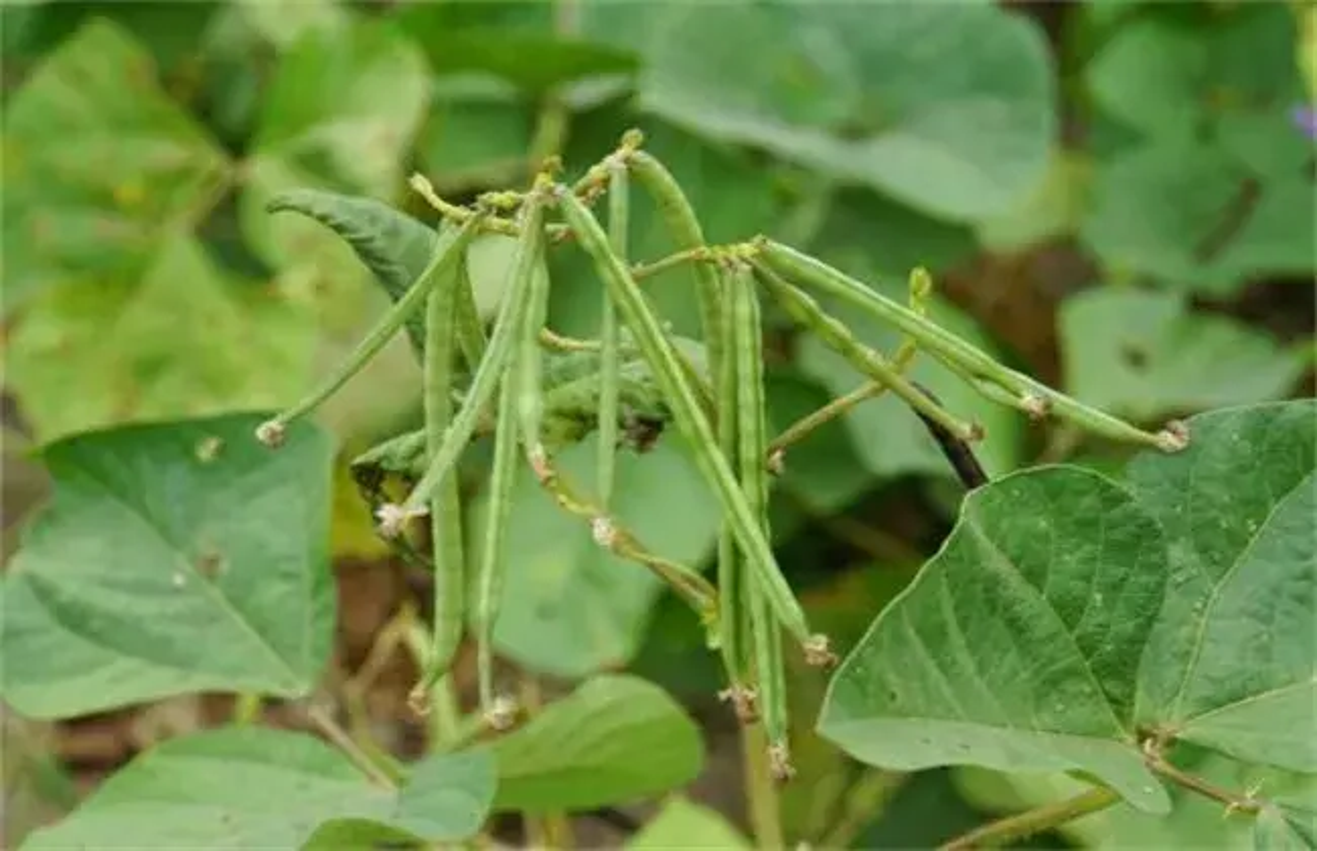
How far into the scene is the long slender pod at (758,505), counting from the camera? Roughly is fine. 24 in from the camera.
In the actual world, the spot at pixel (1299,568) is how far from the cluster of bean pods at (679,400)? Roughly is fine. Best guess: 6 in.
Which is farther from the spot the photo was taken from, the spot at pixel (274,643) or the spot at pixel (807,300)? I'd go with the spot at pixel (274,643).
